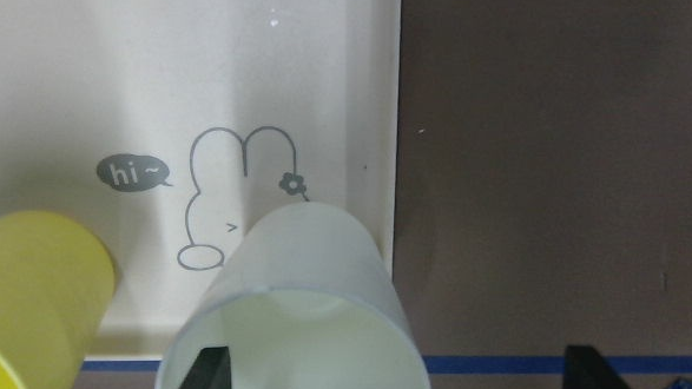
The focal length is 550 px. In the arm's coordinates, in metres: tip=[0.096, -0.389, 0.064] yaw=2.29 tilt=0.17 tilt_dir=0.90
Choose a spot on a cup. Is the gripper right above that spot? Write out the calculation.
Cup: pixel (303, 307)
Going straight down, the gripper lands at: (402, 357)
Gap right in the picture ≈ -0.035 m
Gap up in the picture ≈ -0.026 m (measured parallel to the ground, though from here the point appears above the landing spot)
Picture right, in the arm's axes = (cos(yaw), sin(yaw)) = (cos(2.29), sin(2.29)) = (-0.659, 0.752)
Picture up, in the arm's axes = (-sin(yaw), cos(yaw)) = (-0.752, -0.659)
Move = gap right · picture right + gap up · picture up = -0.035 · (-0.659, 0.752) + (-0.026) · (-0.752, -0.659) = (0.043, -0.009) m
New position = tip + move = (0.096, -0.389) + (0.043, -0.009) = (0.139, -0.398) m
Length of the move = √(0.043² + (-0.009)²) = 0.044 m
Lined up (within 0.02 m)? 0.044 ≥ 0.02, so no
